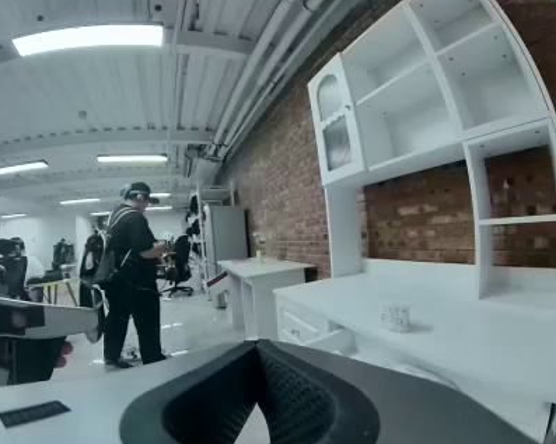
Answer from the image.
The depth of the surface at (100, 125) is 2.44 m.
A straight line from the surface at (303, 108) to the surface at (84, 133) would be 3.29 m long.
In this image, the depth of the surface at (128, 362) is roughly 1.29 m.
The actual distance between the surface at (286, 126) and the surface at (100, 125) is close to 2.79 m.
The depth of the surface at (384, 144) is 0.98 m.
